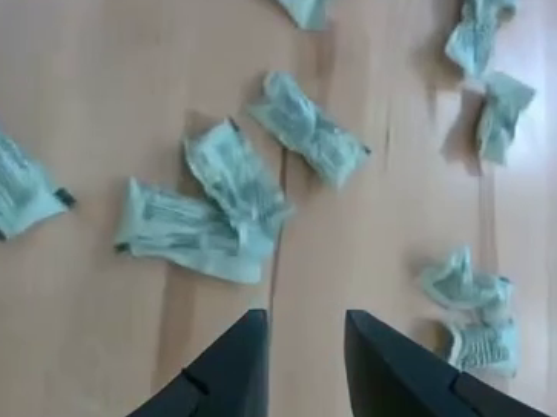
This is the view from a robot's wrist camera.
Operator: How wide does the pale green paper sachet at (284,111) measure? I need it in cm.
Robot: roughly 2.2 centimetres
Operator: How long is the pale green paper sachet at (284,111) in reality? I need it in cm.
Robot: roughly 5.1 centimetres
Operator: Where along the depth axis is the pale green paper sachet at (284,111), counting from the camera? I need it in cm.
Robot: roughly 21.0 centimetres
